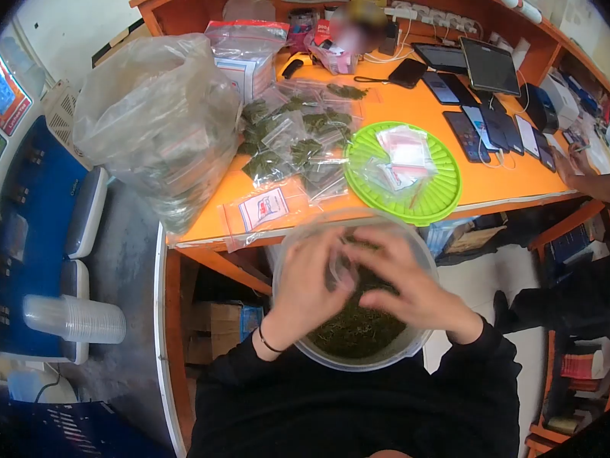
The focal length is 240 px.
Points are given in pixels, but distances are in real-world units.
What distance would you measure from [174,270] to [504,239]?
144.0cm

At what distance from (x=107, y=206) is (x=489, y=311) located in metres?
1.78

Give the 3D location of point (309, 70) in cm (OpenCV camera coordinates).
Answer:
(1.2, -46.0, 57.2)

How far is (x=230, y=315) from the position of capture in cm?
79.8

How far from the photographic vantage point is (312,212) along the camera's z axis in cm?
39.6

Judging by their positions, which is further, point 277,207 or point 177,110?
point 277,207

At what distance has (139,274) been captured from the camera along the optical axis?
40.1cm

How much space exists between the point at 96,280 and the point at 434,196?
78.9 centimetres

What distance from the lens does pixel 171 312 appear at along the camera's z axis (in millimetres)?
415

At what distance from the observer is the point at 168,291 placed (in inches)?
16.62

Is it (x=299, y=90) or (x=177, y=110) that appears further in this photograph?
(x=299, y=90)

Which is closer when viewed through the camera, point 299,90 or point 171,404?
point 171,404

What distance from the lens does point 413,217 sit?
14.74 inches

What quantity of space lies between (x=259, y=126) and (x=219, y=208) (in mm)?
188

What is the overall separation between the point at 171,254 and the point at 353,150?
1.446ft

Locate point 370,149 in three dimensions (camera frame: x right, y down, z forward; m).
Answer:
(0.133, -0.161, 0.447)

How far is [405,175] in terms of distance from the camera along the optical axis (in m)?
0.41

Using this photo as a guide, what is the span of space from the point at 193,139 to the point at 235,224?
0.17m

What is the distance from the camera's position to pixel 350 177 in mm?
412

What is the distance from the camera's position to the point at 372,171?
41.9 centimetres

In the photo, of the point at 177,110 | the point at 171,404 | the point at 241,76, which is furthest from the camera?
the point at 241,76

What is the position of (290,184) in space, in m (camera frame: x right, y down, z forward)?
(-0.027, -0.082, 0.427)

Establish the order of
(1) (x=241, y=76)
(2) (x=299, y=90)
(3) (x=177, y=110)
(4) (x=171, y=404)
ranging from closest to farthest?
(3) (x=177, y=110)
(4) (x=171, y=404)
(1) (x=241, y=76)
(2) (x=299, y=90)
